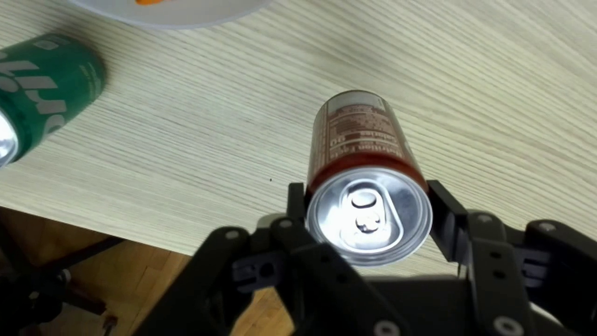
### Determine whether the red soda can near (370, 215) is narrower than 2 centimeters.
No.

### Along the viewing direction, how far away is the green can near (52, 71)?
21.3 centimeters.

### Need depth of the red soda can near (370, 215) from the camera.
14.4 centimeters.

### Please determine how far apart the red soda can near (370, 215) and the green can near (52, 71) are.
21.3 centimeters.

